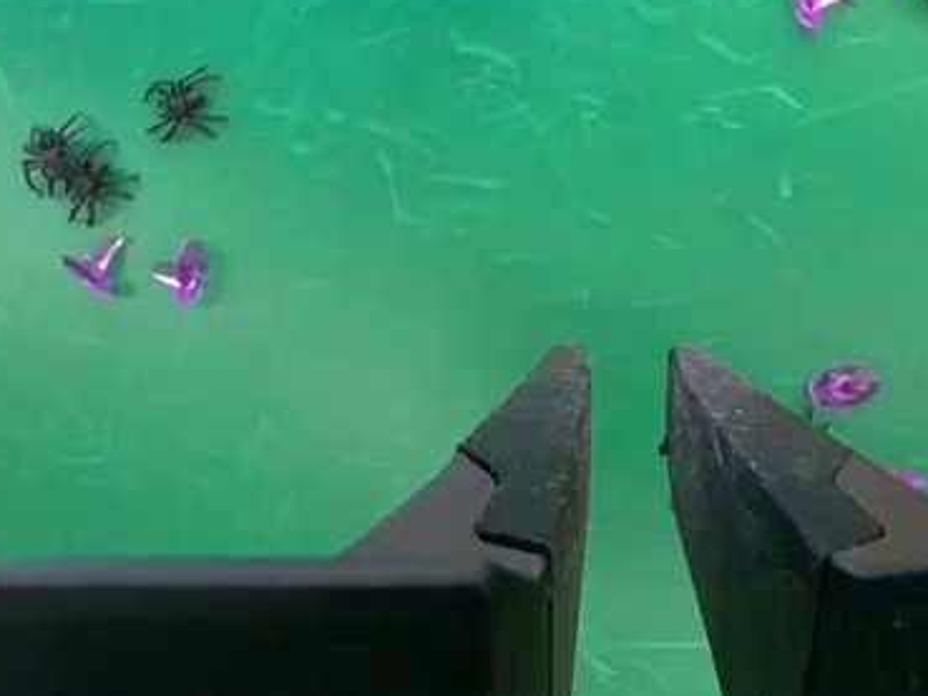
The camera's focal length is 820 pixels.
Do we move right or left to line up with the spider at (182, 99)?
left
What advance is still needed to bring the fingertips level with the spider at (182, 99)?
approximately 8.8 in
